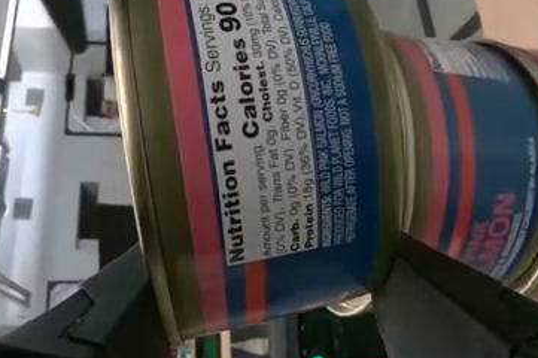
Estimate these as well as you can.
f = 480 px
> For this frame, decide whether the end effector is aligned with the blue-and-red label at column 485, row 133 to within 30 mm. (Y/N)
N
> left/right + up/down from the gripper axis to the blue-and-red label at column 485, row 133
right: 49 mm and up: 25 mm
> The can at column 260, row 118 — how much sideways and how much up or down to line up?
left: 5 mm and up: 36 mm
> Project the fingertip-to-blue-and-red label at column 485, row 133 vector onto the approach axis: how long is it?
around 10 mm
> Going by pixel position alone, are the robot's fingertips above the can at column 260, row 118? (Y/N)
N
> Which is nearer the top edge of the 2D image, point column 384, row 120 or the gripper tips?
point column 384, row 120
